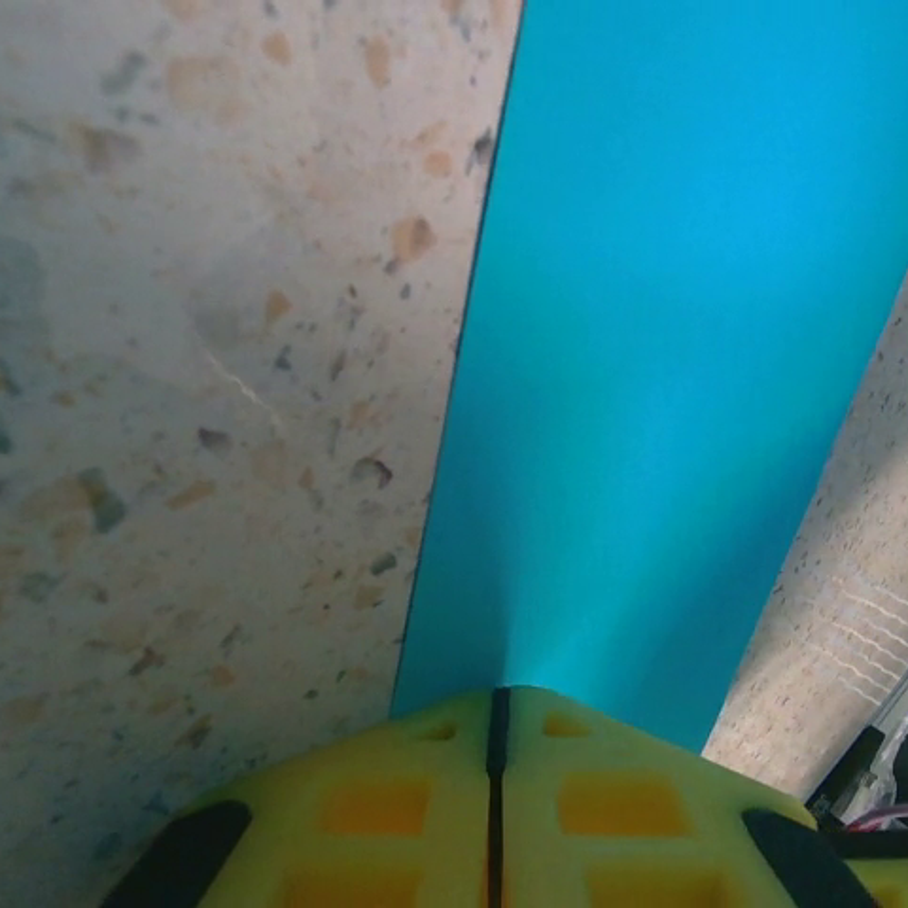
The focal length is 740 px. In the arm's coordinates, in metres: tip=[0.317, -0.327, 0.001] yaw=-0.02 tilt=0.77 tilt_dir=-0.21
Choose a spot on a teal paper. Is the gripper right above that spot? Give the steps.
Teal paper: at (719, 178)
Spot straight below the gripper: (484, 716)
Offset right in the image ≈ 0.036 m
Offset up in the image ≈ 0.060 m
Image right, in the arm's axes = (cos(yaw), sin(yaw)) = (cos(-0.02), sin(-0.02)) = (1.000, -0.020)
Image up, in the arm's axes = (-sin(yaw), cos(yaw)) = (0.020, 1.000)
Move = offset right × image right + offset up × image up = 0.036 × (1.000, -0.020) + 0.060 × (0.020, 1.000) = (0.037, 0.059) m
Goal = tip + move = (0.317, -0.327) + (0.037, 0.059) = (0.354, -0.268) m
Length of the move = √(0.037² + 0.059²) = 0.070 m
Lined up (within 0.02 m)? 0.070 ≥ 0.02, so no
